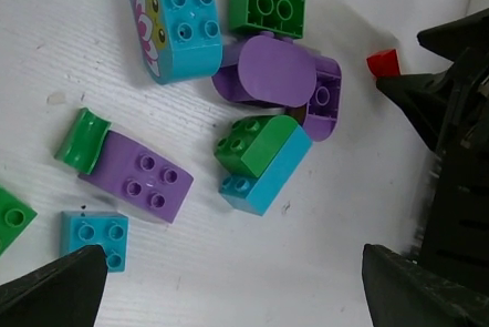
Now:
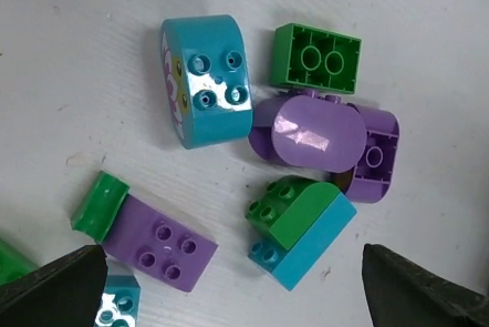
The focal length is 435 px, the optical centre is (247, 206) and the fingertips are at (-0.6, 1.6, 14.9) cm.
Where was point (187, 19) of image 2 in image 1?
out of view
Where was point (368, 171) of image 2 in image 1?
[318, 108]
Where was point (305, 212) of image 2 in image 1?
[270, 143]
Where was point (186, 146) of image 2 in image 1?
[161, 83]
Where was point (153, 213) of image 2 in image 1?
[136, 146]
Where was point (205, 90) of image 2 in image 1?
[181, 23]
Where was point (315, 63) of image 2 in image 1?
[269, 9]
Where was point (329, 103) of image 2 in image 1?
[284, 43]
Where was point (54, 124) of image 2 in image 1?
[33, 62]
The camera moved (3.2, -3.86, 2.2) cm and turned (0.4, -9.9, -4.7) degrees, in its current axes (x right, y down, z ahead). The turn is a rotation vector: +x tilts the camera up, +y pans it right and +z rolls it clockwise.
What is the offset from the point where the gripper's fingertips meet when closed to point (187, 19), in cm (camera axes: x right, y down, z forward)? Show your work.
In image 1: out of view, so can't triangulate
Depth by eye ≈ 20.4 cm
Right of the camera = (x - centre x) × depth / focal length = (187 - 247) × 20.4 / 435 = -2.8 cm
Down from the camera = (y - centre y) × depth / focal length = (19 - 206) × 20.4 / 435 = -8.8 cm
Offset = (right, down, depth) - fingertips = (-2.8, -8.8, 20.4) - (-0.6, 1.6, 14.9) = (-2.2, -10.4, 5.5) cm
Between the fingers? no
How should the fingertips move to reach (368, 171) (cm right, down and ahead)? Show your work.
In image 1: (318, 108)
Lens distortion: small
Without the rotation = (318, 108) rotated by (-0.4, 9.9, 4.7) degrees = (406, 116)
Shift in y = 116 - 171 = -55 px
Pixels from centre = 116 - 206 = -90 px
Depth = (focal length × move down - pixels from centre × move ahead) / shift = (435 × (-3.86) - (-90) × 2.2) / (-55) = (-1679.1 - (-198)) / (-55) = -1481.1 / (-55) = 26.9 cm
Right of the camera = (x - centre x) × depth / focal length = (368 - 247) × 26.9 / 435 = 7.5 cm
Down from the camera = (y - centre y) × depth / focal length = (171 - 206) × 26.9 / 435 = -2.2 cm
Offset = (right, down, depth) - fingertips = (7.5, -2.2, 26.9) - (-0.6, 1.6, 14.9) = (8.1, -3.8, 12.0) cm
Between the fingers? no
